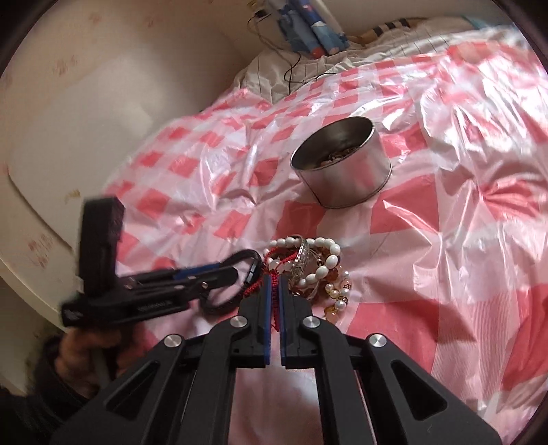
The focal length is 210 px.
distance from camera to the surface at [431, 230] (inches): 4.7
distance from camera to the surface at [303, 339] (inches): 2.9
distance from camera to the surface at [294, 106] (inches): 19.7
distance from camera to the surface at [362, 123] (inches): 7.6
